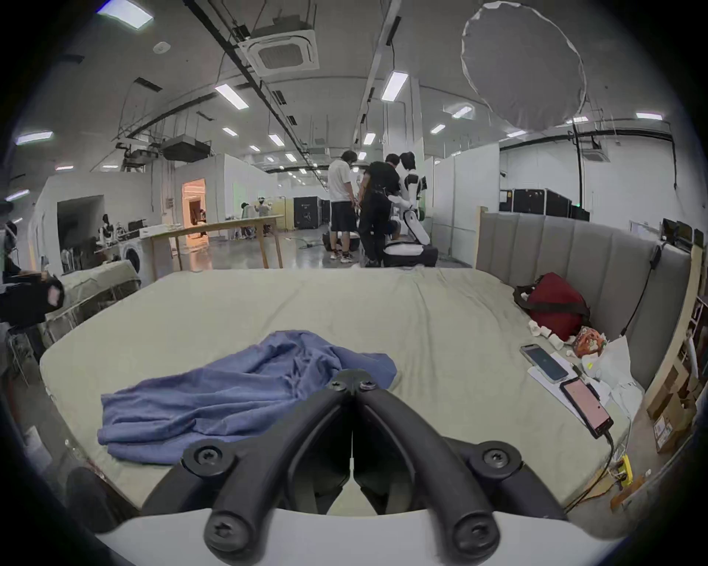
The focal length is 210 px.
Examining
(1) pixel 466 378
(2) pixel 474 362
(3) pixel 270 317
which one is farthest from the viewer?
(3) pixel 270 317

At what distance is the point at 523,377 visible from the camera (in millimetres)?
313

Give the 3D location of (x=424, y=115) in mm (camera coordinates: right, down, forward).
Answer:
(2410, -5707, 5365)

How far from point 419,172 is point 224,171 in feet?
20.882

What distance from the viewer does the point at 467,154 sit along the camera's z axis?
242.7 cm

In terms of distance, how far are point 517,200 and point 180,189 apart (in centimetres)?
979.4

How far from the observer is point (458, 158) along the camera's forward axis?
2.645 metres

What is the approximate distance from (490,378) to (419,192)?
238.0cm

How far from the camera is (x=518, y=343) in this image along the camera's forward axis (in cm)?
42.1

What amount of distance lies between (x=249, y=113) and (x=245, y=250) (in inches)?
192.12

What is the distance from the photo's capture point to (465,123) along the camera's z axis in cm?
554.8

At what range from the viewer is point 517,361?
0.361 m

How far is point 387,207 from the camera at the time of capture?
7.988 ft

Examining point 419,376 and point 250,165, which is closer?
point 419,376

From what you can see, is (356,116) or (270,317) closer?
(270,317)

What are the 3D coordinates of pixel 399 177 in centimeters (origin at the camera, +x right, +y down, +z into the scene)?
(58.5, -135.2, 242.3)

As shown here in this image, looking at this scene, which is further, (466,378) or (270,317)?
(270,317)

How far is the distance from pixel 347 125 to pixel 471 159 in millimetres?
6303

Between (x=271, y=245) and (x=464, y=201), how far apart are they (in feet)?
14.605

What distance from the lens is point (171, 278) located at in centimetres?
97.5

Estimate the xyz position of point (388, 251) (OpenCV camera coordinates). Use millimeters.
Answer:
(428, -399, 2570)

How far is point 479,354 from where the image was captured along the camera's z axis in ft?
1.335

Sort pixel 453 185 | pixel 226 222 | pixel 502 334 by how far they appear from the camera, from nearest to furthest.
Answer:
1. pixel 502 334
2. pixel 226 222
3. pixel 453 185
